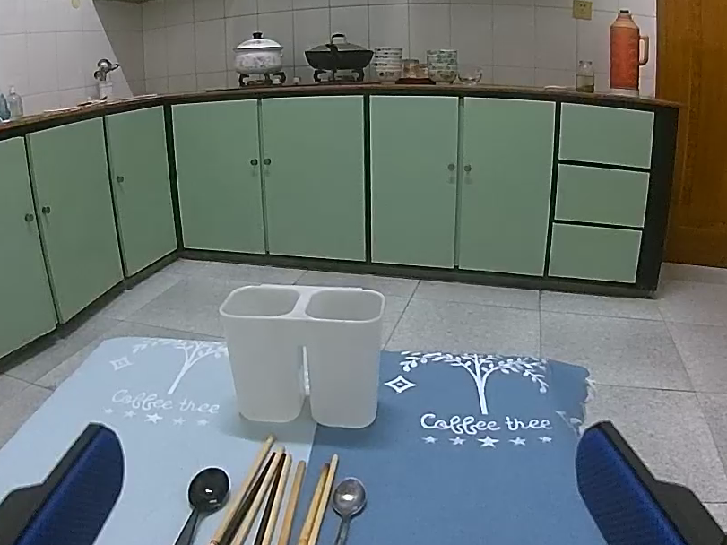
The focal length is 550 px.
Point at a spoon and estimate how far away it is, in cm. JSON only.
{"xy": [212, 485], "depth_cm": 44.0}
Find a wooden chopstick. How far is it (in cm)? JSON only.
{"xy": [291, 502], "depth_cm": 43.1}
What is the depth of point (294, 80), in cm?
266.1
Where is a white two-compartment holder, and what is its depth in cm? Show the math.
Location: (276, 327)
Opposite edges: (228, 349), (377, 359)
Apparent span = √((377 - 228)² + (359 - 349)²) = 149 px
Real span ≈ 14.2 cm
Depth = focal length · real span / apparent span = 550 · 14.2 / 149 = 52.4 cm
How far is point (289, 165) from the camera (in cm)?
227.7
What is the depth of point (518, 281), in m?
2.155
